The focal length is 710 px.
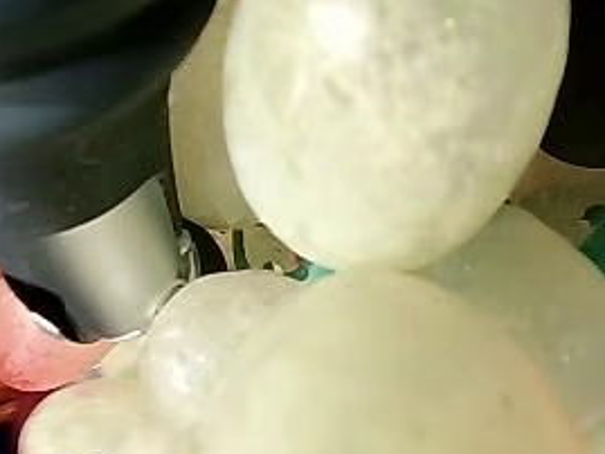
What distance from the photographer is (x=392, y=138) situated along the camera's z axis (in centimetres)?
6.3

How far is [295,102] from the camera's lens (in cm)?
6.5

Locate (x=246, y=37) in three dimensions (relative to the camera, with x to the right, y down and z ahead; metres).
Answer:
(-0.005, -0.018, 0.068)

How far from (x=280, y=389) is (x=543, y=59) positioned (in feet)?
0.125

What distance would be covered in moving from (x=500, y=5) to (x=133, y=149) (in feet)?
0.126

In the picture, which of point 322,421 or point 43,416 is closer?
point 322,421

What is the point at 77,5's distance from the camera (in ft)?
0.173

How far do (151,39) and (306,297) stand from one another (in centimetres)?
2.7

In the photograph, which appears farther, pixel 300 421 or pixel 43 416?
pixel 43 416

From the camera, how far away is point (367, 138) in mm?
64

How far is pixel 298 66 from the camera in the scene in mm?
64

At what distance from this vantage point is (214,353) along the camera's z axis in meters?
0.083

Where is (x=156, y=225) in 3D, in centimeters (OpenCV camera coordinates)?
(-1.7, 0.0, 8.6)

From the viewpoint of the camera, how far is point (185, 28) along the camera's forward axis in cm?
6.5

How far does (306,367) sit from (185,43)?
0.031 m

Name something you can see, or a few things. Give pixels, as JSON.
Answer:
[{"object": "green grapes", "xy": [405, 73]}]

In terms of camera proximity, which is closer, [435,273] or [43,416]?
[435,273]

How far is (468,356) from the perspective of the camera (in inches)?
2.52
